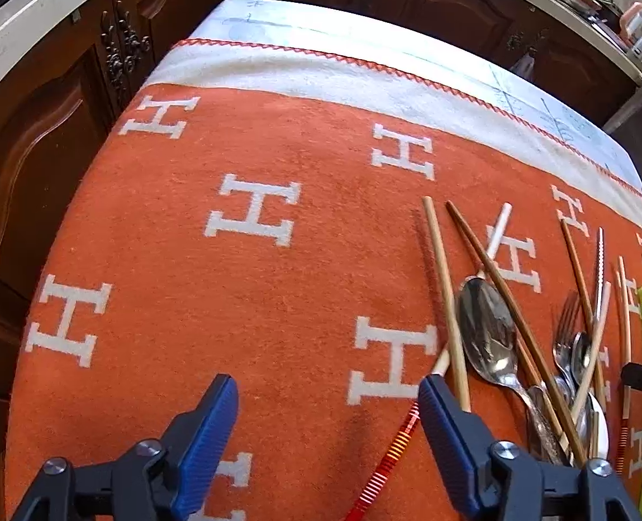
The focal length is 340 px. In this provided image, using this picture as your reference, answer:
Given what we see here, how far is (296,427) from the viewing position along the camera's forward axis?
0.470ft

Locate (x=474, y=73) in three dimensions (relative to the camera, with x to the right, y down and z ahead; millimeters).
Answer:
(176, -223, 332)

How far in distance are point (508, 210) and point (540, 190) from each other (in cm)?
6.7

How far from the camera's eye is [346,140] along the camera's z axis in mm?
226

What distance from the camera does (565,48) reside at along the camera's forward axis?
577mm

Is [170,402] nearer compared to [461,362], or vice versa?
[170,402]

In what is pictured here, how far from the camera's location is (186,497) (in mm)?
62

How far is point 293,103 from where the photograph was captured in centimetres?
23.4

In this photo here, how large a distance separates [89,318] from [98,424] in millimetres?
54

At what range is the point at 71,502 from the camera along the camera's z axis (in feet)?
0.159

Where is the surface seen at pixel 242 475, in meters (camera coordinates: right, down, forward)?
(-0.036, 0.095, 0.129)

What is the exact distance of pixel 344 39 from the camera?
303mm

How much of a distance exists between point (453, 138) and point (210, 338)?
23.3 cm

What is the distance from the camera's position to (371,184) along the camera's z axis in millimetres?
213

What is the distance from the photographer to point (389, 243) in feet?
0.642

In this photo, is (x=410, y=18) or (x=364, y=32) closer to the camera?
(x=364, y=32)

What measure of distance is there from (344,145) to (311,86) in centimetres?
6.8

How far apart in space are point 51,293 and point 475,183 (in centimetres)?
28.6

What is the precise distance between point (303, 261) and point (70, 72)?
0.321 m

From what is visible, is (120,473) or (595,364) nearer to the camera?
(120,473)

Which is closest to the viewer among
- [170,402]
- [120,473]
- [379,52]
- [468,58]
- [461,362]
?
[120,473]

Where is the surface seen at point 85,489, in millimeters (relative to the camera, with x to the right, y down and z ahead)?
(-59, 54, 55)

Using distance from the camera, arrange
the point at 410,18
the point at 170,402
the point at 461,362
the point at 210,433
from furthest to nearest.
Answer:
the point at 410,18, the point at 461,362, the point at 170,402, the point at 210,433
